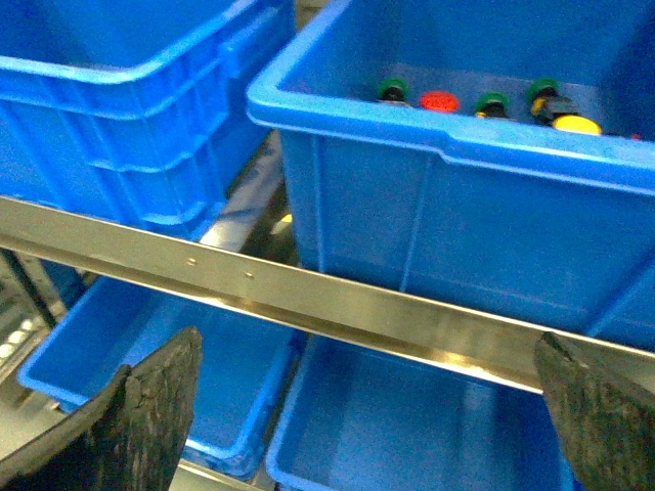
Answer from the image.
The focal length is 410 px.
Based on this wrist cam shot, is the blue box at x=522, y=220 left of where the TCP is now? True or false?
false
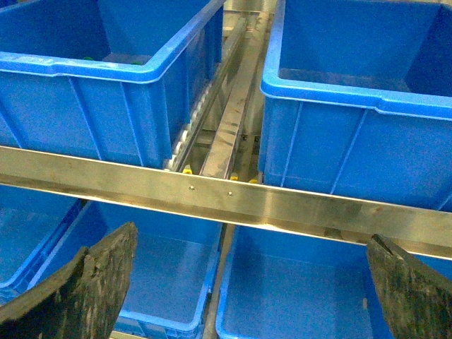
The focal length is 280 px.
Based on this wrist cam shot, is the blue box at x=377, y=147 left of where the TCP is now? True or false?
false
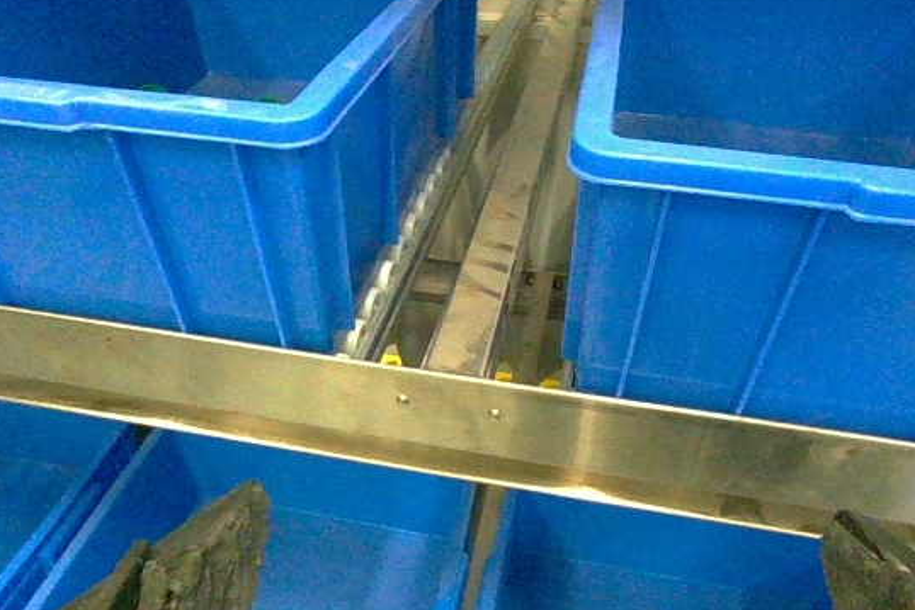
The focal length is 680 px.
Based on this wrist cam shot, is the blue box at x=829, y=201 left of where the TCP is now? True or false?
false
